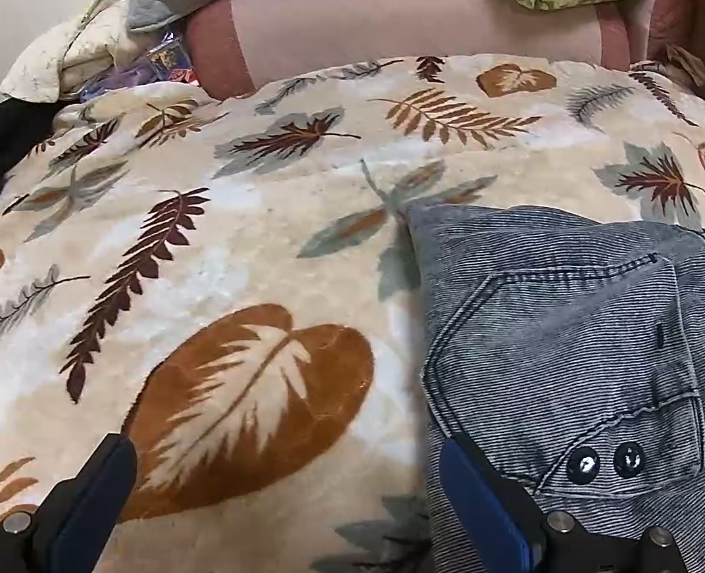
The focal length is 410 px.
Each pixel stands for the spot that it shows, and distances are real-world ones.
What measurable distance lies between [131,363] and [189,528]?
0.370 feet

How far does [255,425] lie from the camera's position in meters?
0.180

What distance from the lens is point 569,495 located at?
4.70 inches

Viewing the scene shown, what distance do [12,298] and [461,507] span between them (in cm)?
39.5

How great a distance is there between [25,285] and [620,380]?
44.0cm

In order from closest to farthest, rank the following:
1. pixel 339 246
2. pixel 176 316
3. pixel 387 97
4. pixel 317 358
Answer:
pixel 317 358
pixel 176 316
pixel 339 246
pixel 387 97

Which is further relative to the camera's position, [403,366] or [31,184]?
[31,184]

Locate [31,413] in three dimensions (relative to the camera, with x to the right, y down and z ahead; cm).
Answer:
(-20.4, 7.9, 18.9)

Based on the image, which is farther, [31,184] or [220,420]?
[31,184]

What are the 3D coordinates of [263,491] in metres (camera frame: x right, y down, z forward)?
(-0.037, 0.089, 0.156)

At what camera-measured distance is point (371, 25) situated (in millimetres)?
532

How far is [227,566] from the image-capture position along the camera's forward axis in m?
0.133

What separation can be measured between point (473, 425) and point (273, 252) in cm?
18.1

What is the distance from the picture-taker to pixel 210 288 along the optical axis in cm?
25.6

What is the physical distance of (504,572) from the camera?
0.066 metres

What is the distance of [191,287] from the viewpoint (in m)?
0.259

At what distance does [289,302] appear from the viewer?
0.788ft
